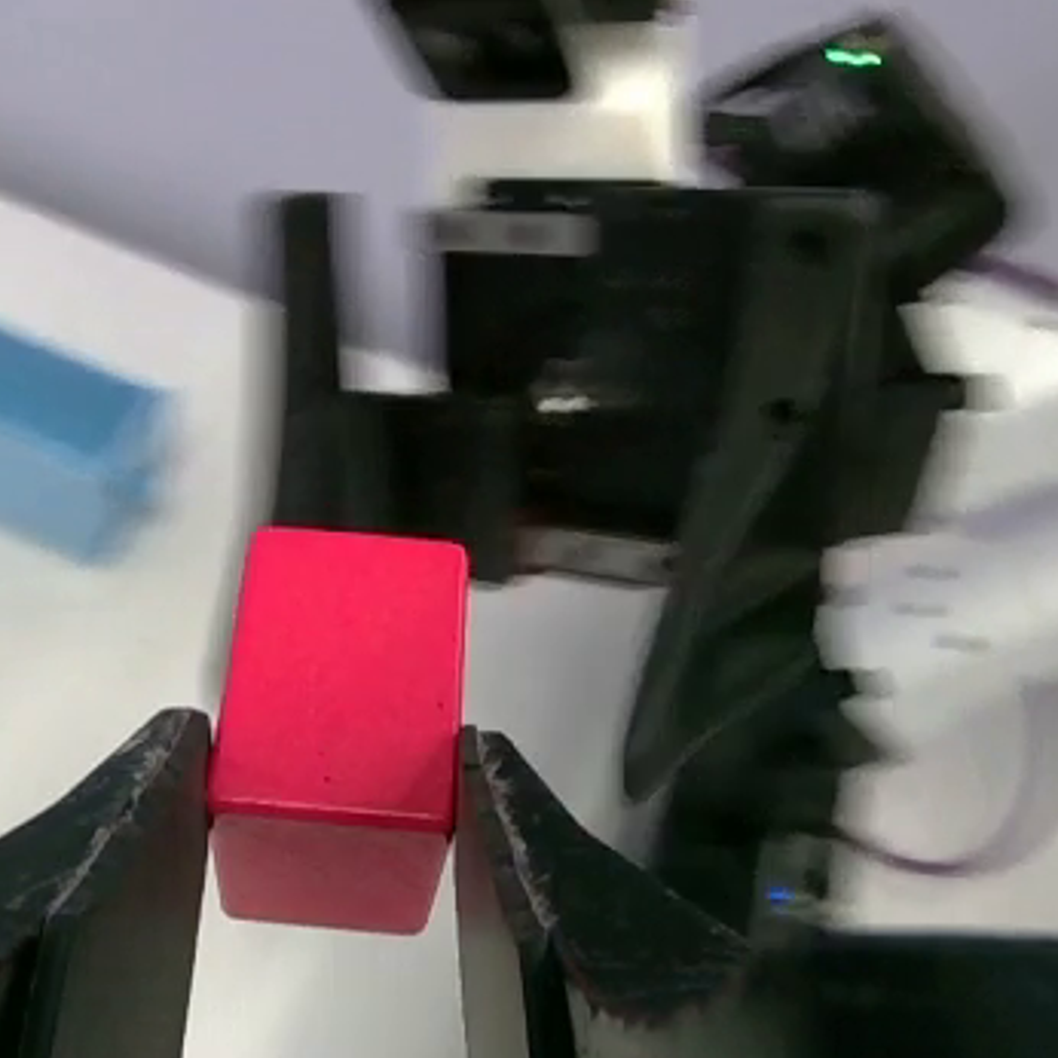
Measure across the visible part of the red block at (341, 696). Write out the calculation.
True size ≈ 5.3 cm
Opposite edges: (319, 923), (357, 537)
Size in pixels = √((357 - 319)² + (923 - 537)²) = 388 px
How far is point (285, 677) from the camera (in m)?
0.147
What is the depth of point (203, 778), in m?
0.140
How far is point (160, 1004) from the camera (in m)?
0.116
